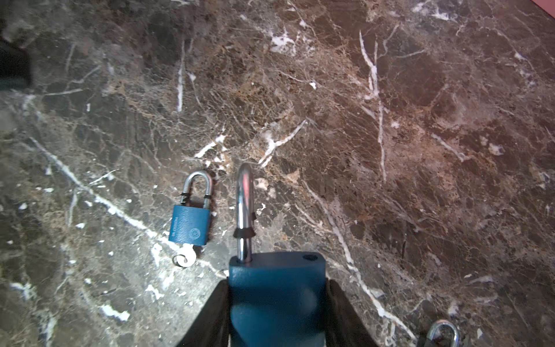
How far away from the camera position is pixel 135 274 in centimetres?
20.3

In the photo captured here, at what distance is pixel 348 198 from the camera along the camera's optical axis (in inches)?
8.20

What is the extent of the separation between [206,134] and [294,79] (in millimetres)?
118

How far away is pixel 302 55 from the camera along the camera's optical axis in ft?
0.756

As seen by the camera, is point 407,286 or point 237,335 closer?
point 237,335

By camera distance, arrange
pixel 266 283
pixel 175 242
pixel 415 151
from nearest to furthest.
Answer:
1. pixel 266 283
2. pixel 175 242
3. pixel 415 151

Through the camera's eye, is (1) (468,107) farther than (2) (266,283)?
Yes

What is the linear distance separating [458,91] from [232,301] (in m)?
0.302

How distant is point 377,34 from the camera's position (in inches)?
9.11

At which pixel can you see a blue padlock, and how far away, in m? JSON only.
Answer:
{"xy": [189, 223], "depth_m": 0.194}

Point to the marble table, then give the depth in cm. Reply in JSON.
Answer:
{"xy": [390, 120], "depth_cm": 21.8}

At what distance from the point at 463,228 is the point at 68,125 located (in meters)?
0.449

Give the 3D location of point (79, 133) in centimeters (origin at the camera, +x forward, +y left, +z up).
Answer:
(22.3, 22.5, 5.0)

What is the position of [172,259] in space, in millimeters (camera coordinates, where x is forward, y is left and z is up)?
(204, 107, -78)

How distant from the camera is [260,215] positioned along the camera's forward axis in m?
0.208

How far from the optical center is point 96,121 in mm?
225

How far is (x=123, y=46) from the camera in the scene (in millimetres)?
236

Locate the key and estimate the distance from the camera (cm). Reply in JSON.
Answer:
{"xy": [186, 258], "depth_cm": 20.0}

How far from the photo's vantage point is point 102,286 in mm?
202

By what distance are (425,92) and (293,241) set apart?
8.57 inches
